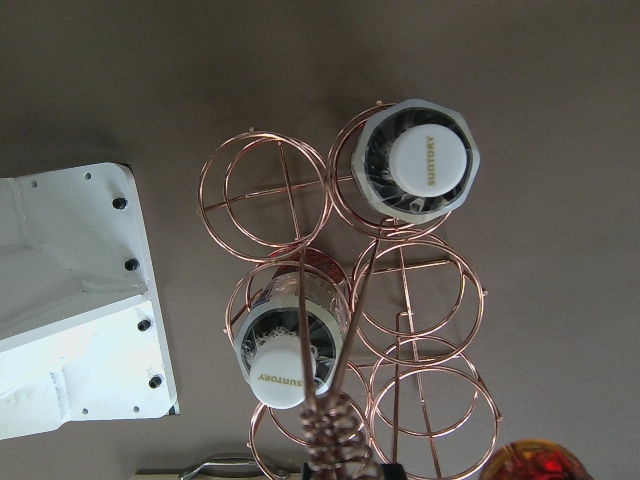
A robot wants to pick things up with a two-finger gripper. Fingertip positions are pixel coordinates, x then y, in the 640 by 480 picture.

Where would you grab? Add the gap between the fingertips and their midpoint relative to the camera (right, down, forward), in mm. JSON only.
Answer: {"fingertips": [[405, 372], [416, 319]], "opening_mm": 52, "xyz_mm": [82, 94, 423]}

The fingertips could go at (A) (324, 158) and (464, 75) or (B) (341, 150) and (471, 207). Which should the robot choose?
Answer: B

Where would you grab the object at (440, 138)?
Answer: [[353, 119], [475, 205]]

